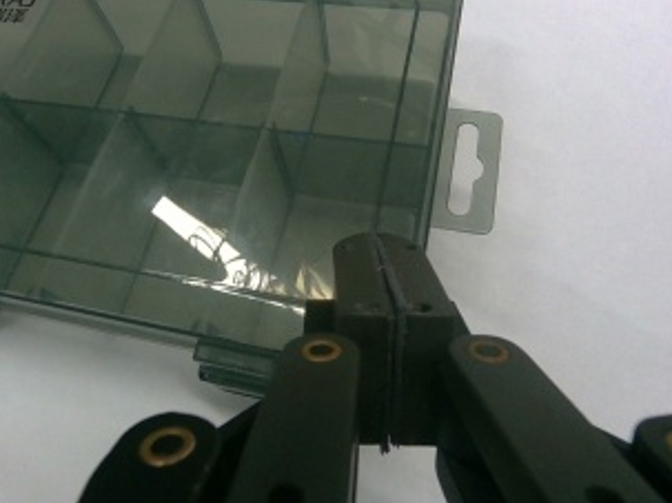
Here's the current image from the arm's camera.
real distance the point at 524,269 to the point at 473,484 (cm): 11.0
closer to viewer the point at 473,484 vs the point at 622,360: point at 473,484
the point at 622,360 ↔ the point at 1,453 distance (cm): 19.9
